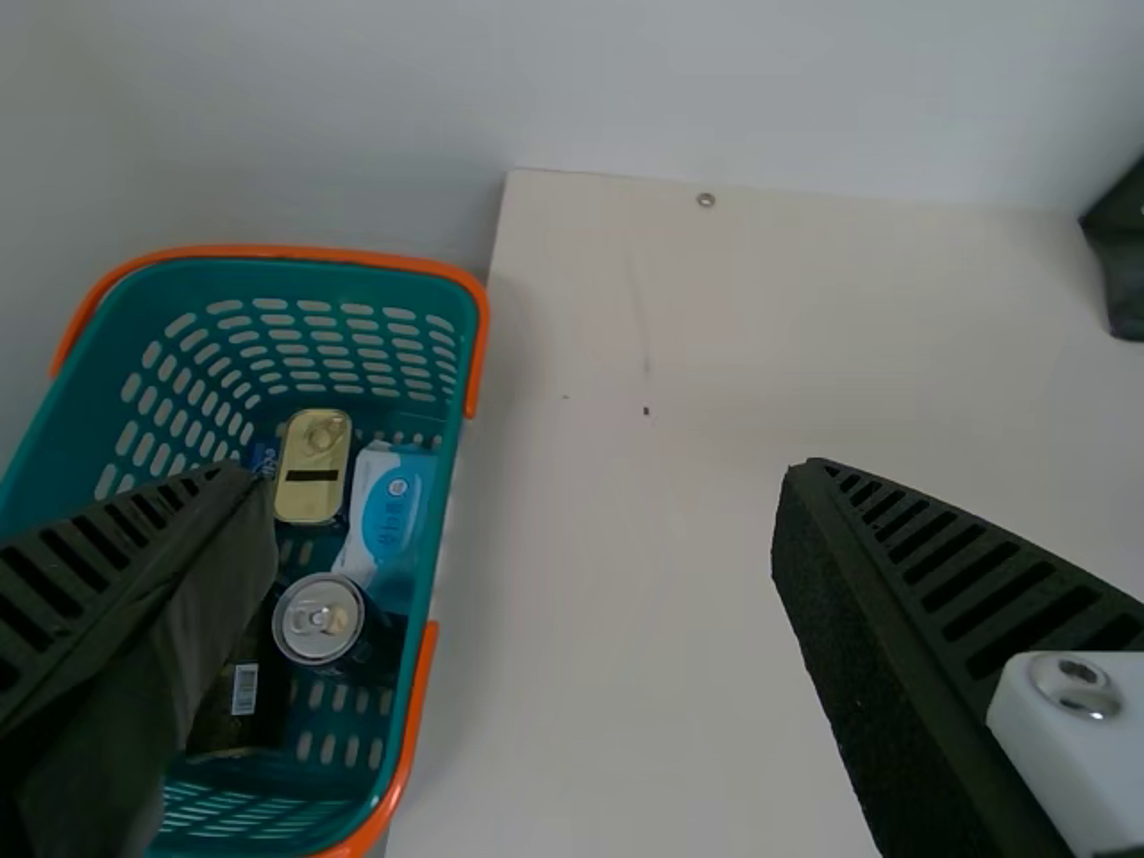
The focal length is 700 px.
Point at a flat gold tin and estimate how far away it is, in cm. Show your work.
Location: (315, 460)
Opposite edges: (304, 524), (320, 409)
Size in the image = sqrt((320 - 304)^2 + (524 - 409)^2) = 116 px
True size ≈ 10.0 cm
Depth = focal length * true size / size in the image = 700 * 10.0 / 116 = 60.3 cm
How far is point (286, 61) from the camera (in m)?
0.523
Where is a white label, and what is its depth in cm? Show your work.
Location: (247, 689)
Opposite edges: (242, 716), (246, 664)
Size in the image = sqrt((246 - 242)^2 + (716 - 664)^2) = 52 px
True size ≈ 3.3 cm
Depth = focal length * true size / size in the image = 700 * 3.3 / 52 = 44.4 cm
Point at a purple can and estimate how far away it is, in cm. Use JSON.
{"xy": [319, 617], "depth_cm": 41.4}
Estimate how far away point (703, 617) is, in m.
0.433
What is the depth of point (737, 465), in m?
0.478
